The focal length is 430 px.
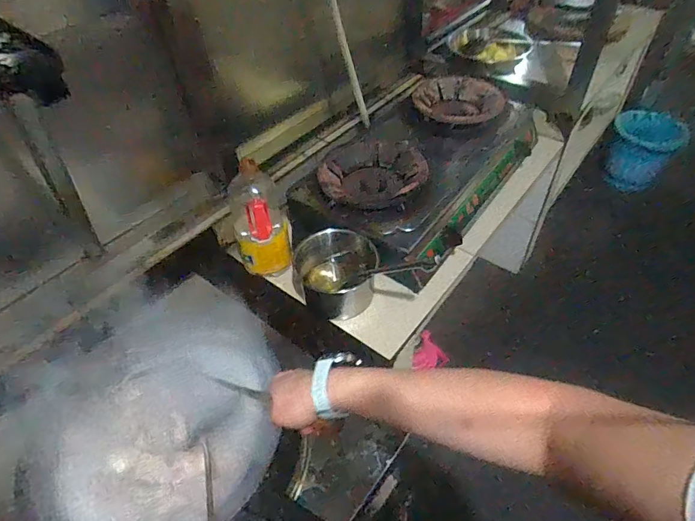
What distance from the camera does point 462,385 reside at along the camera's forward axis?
368 millimetres

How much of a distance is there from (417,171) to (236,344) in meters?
0.575

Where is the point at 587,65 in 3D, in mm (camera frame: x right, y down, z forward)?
(637, -516, 1109)

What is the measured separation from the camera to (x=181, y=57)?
95.5 centimetres

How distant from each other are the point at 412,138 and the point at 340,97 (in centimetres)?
24.6

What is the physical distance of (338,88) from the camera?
3.853ft

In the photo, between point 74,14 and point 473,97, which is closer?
point 74,14

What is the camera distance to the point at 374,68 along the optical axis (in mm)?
1341

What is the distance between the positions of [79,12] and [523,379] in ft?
3.209

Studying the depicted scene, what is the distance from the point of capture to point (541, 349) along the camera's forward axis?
1.239 metres

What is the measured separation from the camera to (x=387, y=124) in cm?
116.9

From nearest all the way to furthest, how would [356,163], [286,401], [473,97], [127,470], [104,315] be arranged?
[286,401] < [127,470] < [104,315] < [356,163] < [473,97]

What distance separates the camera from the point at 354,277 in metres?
0.923

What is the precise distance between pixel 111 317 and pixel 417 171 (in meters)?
0.748

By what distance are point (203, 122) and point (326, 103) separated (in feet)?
1.095

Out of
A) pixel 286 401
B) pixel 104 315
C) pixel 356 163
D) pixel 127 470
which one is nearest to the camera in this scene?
pixel 286 401

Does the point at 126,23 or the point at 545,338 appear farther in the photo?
the point at 545,338

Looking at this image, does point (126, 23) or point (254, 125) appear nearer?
point (126, 23)

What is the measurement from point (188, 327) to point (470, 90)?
970 mm

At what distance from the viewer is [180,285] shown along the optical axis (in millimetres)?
983

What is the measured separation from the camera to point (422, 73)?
1426 mm

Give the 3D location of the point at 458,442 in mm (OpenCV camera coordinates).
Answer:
(95, 156, 363)

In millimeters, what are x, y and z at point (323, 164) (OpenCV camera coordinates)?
(-54, -226, 1010)
